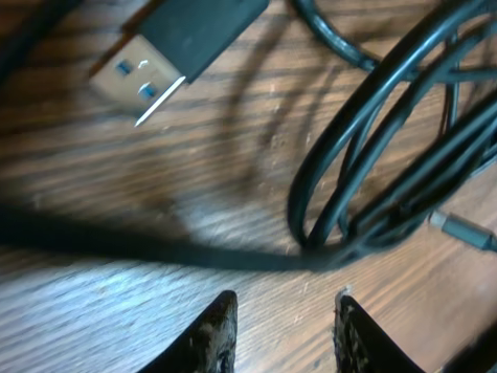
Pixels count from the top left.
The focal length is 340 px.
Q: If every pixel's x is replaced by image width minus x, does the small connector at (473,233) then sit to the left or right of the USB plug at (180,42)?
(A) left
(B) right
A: (A) left
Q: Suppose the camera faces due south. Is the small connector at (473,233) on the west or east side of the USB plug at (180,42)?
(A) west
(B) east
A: (A) west
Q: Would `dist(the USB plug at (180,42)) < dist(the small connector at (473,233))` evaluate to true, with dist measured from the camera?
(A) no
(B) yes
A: (B) yes
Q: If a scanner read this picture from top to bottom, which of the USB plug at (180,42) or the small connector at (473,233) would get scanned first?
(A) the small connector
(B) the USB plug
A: (B) the USB plug
